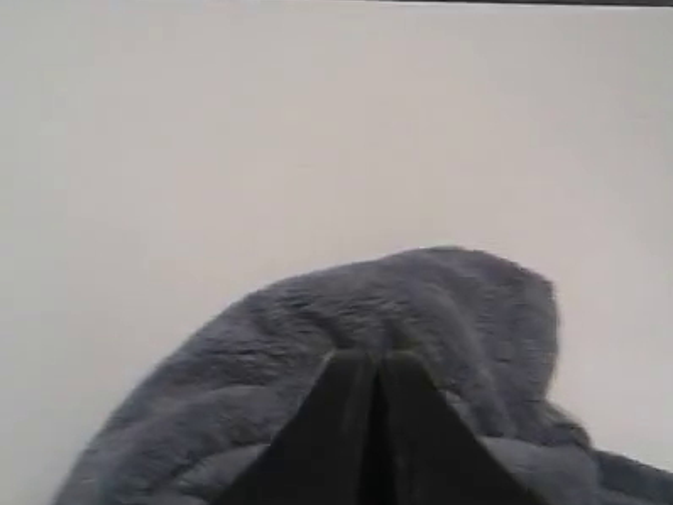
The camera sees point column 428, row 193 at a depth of 411 millimetres.
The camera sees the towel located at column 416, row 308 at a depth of 284 millimetres.
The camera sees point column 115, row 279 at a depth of 396 millimetres.
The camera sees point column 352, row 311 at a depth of 284 millimetres.
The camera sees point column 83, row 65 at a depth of 461 millimetres.
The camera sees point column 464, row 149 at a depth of 423 millimetres.
